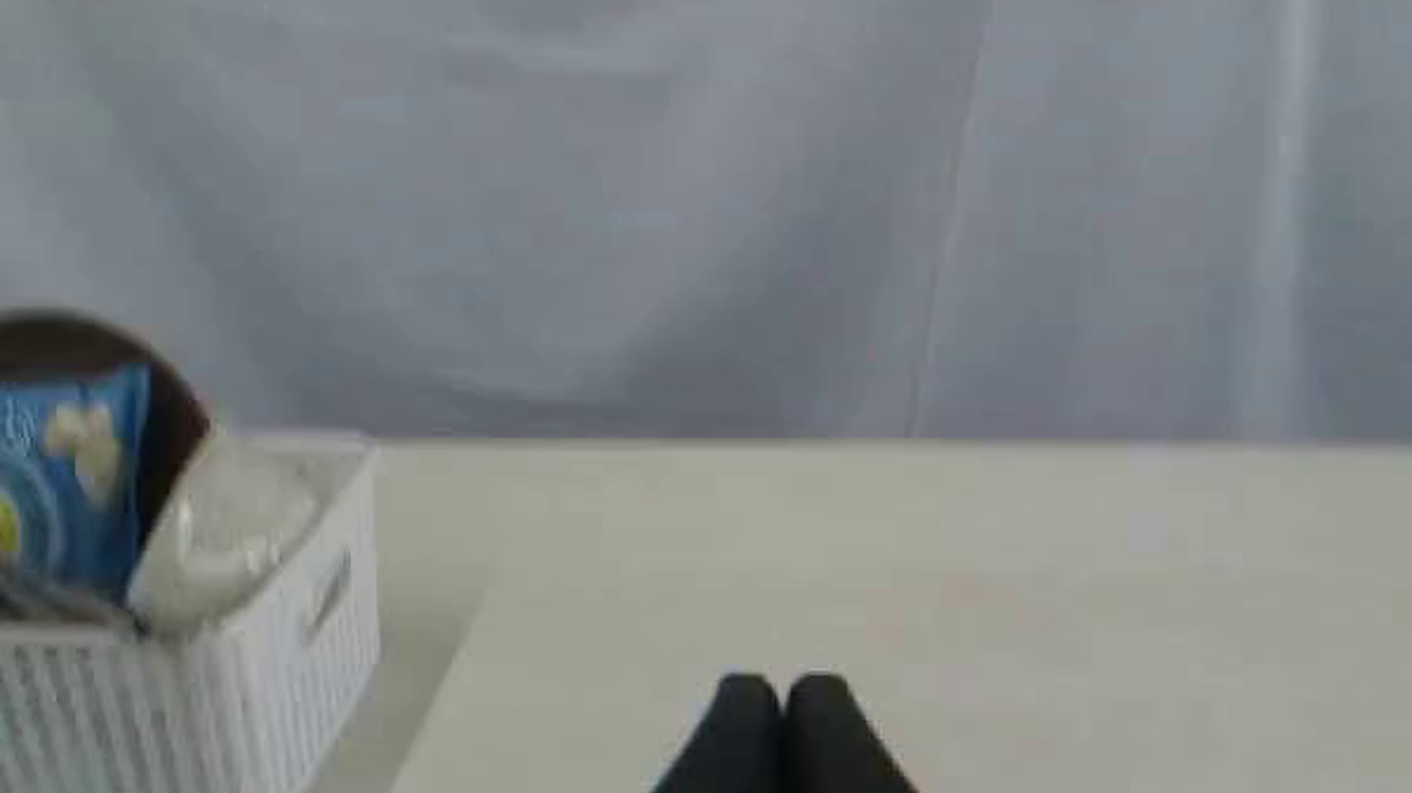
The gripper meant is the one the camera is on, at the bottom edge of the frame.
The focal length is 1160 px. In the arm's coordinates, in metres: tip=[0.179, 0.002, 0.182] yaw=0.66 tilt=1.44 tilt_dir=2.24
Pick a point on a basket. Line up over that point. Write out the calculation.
Basket: pixel (177, 690)
Going straight down, the gripper lands: below the picture
Gap right in the picture ≈ -0.182 m
Gap up in the picture ≈ 0.202 m
Picture right, in the arm's axes = (cos(yaw), sin(yaw)) = (cos(0.66), sin(0.66)) = (0.790, 0.613)
Picture up, in the arm's axes = (-sin(yaw), cos(yaw)) = (-0.613, 0.790)
Move = gap right × picture right + gap up × picture up = -0.182 × (0.790, 0.613) + 0.202 × (-0.613, 0.790) = (-0.268, 0.048) m
Target = tip + move = (0.179, 0.002) + (-0.268, 0.048) = (-0.089, 0.050) m
Distance to move = √((-0.268)² + 0.048²) = 0.272 m
Lined up to begin with (within 0.02 m)? 0.272 ≥ 0.02, so no
